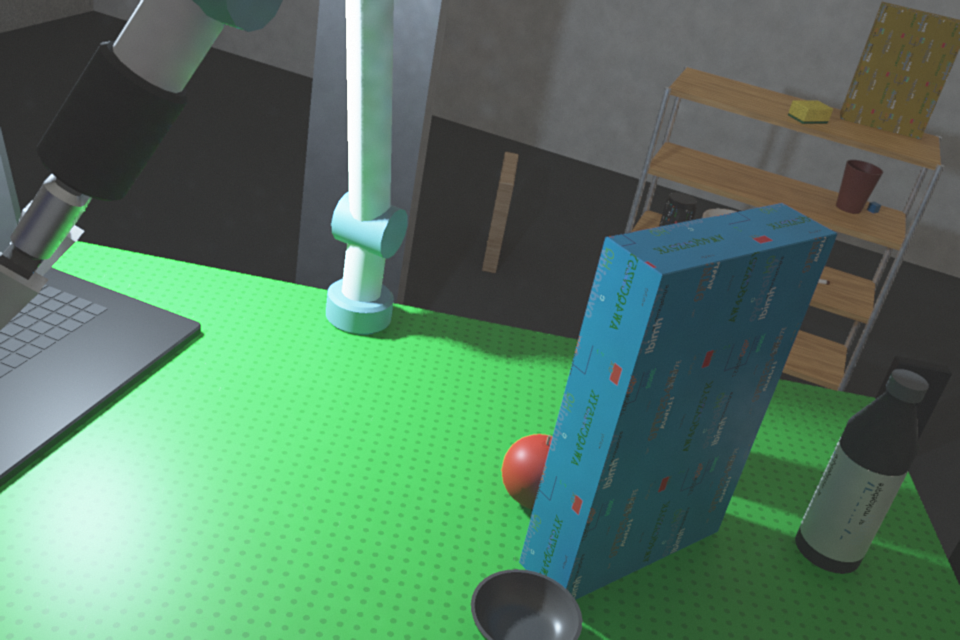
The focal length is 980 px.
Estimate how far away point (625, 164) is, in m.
4.20
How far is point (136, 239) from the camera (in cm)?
303.7
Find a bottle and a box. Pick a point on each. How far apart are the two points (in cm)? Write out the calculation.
Bottle: pixel (863, 477), depth ≈ 83.1 cm
Box: pixel (669, 388), depth ≈ 71.4 cm
Difference in the image plane ≈ 20.5 cm
Depth difference = 83.1 - 71.4 = 11.7 cm
Straight-line distance = √(difference in the image plane² + depth difference²) = √(20.5² + 11.7²) = 23.6 cm
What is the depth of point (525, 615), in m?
0.77
